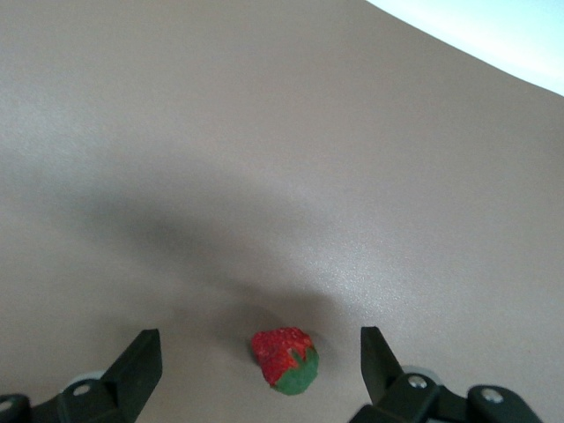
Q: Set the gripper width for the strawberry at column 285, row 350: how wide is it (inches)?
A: 1.1 inches
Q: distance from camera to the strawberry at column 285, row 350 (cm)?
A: 17.1 centimetres
